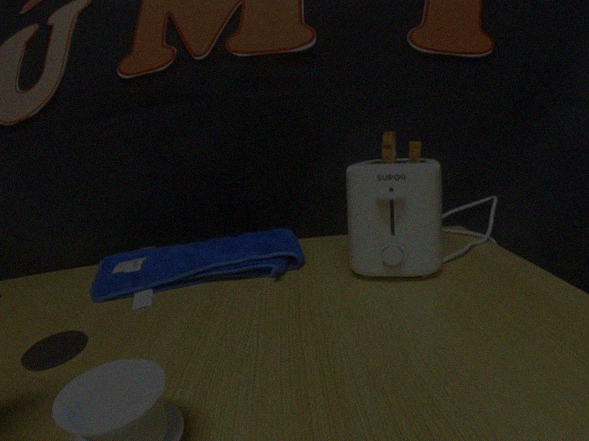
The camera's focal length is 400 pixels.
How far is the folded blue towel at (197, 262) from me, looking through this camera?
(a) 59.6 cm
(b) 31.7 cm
(a)
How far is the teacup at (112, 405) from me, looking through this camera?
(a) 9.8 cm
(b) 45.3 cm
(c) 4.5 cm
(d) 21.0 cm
(d)
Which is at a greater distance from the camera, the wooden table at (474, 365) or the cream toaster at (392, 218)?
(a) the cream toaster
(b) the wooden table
(a)
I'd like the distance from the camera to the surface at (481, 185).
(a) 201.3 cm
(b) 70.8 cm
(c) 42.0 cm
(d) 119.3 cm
(b)
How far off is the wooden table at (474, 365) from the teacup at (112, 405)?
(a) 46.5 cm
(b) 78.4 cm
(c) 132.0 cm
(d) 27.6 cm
(d)
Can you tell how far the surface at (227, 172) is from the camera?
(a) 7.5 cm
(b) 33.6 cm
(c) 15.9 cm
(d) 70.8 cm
(d)
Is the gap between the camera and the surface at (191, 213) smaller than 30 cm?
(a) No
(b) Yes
(a)
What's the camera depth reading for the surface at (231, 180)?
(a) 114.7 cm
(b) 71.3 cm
(b)
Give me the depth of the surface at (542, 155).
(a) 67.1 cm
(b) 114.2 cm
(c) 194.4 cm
(a)
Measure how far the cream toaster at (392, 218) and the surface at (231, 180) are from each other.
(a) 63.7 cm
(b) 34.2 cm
(b)
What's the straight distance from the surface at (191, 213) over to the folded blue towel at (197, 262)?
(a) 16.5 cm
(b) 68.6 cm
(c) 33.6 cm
(a)
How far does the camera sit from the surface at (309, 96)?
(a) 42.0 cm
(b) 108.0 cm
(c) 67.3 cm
(c)
